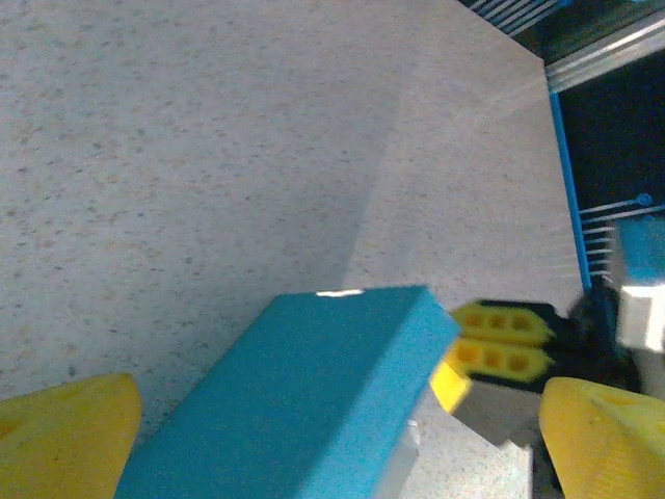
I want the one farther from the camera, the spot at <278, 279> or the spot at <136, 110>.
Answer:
spot at <278, 279>
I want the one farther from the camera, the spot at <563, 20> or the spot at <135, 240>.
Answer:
spot at <563, 20>
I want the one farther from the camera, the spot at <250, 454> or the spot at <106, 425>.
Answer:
spot at <250, 454>
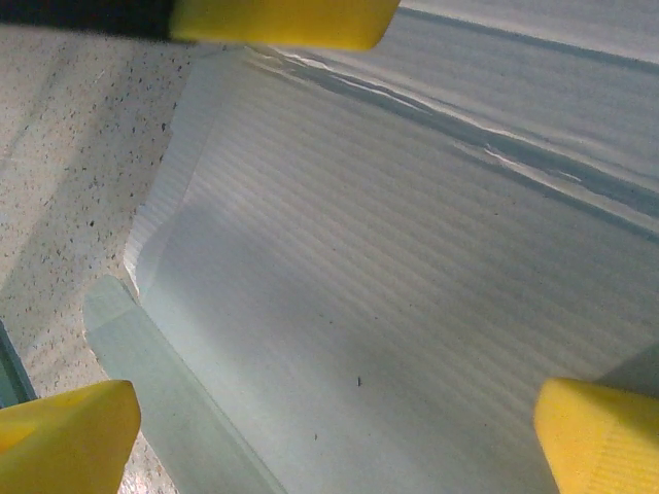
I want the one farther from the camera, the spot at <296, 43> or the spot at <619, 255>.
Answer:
spot at <619, 255>
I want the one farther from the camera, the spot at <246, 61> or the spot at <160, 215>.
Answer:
spot at <160, 215>
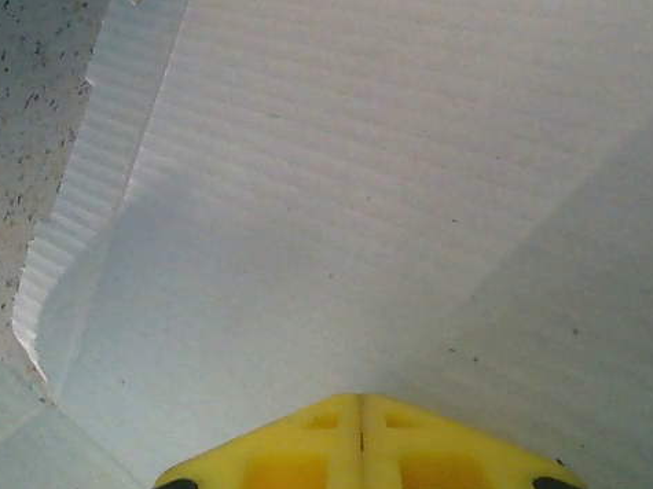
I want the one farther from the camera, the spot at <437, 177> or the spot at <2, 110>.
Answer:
spot at <2, 110>
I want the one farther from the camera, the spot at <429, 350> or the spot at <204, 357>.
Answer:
spot at <204, 357>
